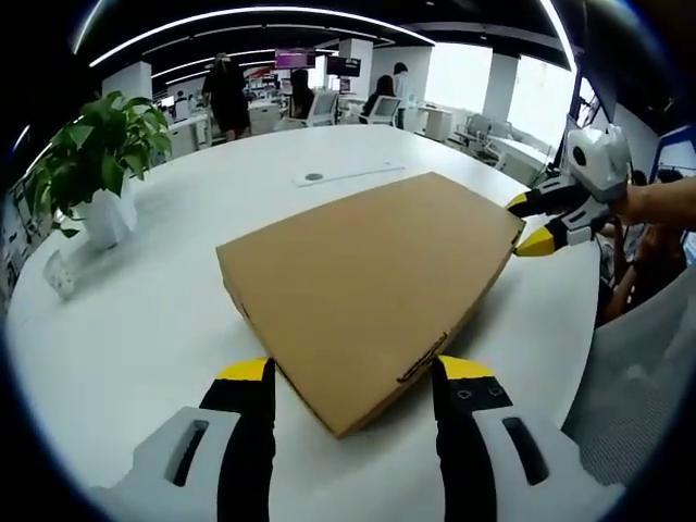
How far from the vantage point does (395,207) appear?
20.5 centimetres

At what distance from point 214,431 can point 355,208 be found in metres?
0.19

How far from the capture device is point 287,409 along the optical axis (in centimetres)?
15.6

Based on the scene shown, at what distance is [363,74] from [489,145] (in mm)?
3938

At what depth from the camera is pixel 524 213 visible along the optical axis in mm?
232

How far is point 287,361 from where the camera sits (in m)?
0.10

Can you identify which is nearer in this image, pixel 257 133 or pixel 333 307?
pixel 333 307

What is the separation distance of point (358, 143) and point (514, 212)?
2.071ft

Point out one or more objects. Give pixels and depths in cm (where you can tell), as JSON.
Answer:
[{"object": "white round table", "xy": [152, 326]}, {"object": "potted plant", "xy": [98, 163]}, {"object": "small glass", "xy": [60, 272]}, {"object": "grey mesh chair", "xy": [631, 402]}, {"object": "flat brown cardboard shoe box", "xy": [364, 288], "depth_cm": 13.6}]

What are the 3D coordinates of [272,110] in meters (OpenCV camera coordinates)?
(-1.094, -1.948, 2.411)

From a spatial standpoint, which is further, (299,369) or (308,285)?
(308,285)

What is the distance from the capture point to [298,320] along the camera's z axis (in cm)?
11.7

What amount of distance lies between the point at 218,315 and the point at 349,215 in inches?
6.98

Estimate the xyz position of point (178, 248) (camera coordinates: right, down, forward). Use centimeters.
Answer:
(-28.0, -1.7, 28.5)

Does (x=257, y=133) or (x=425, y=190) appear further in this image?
(x=257, y=133)

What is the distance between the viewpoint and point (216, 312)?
21.7 centimetres

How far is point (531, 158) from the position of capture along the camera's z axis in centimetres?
150.4

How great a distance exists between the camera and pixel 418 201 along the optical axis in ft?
0.71
